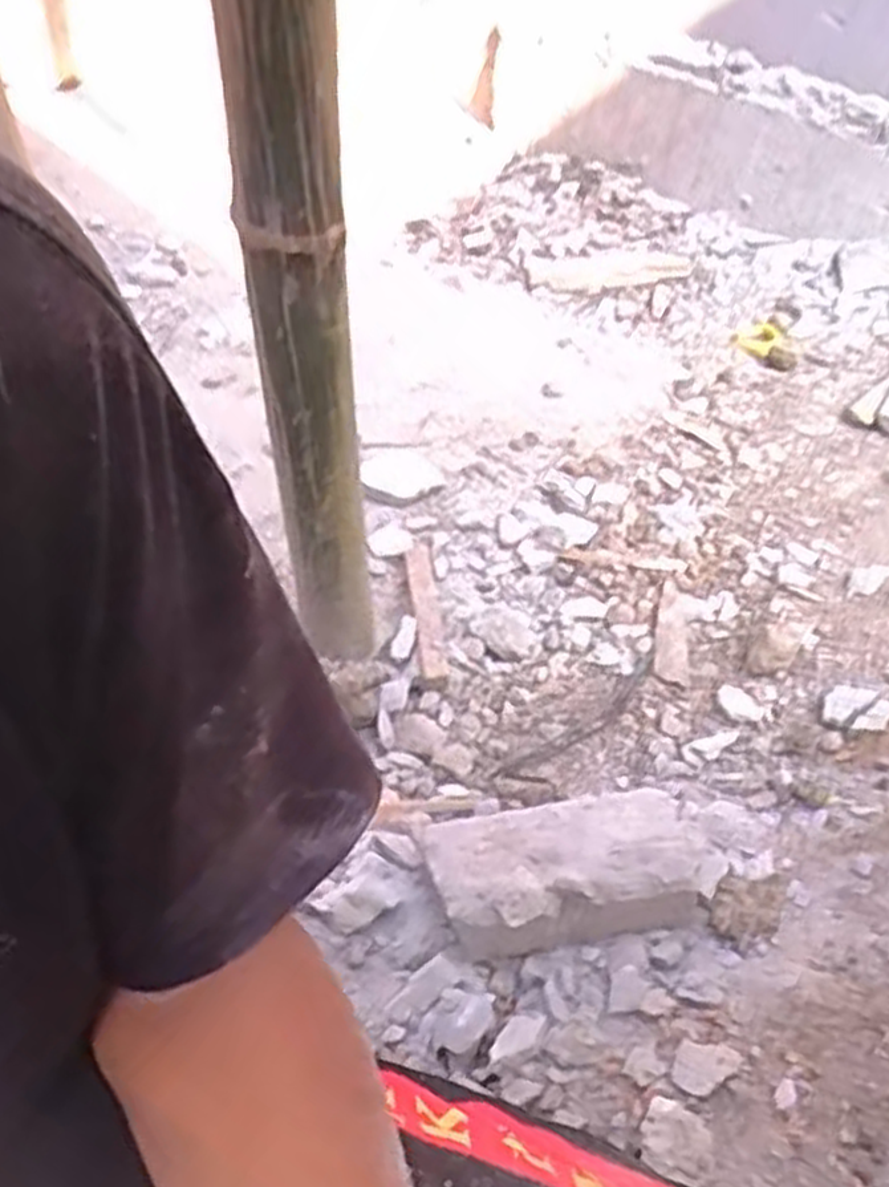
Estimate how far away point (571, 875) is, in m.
0.78
